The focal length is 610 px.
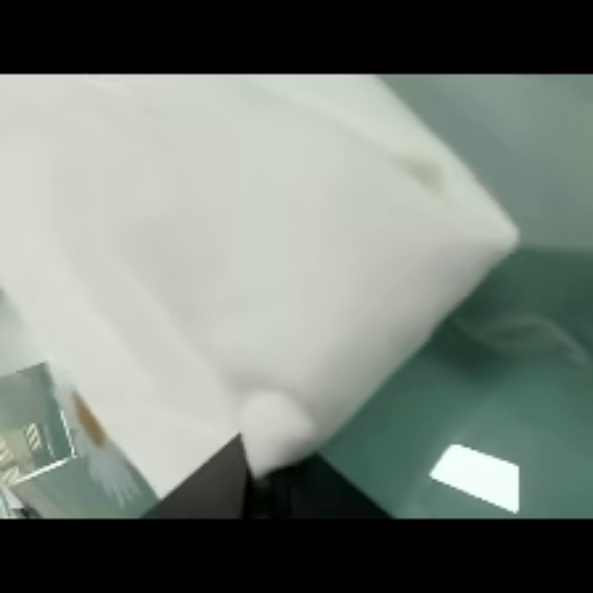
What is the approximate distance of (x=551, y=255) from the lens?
0.124 metres

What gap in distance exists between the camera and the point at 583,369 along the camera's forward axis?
0.124 meters

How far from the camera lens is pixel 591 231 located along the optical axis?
0.394 ft

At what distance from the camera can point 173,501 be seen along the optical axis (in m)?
0.136

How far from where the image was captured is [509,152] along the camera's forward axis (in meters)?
0.125
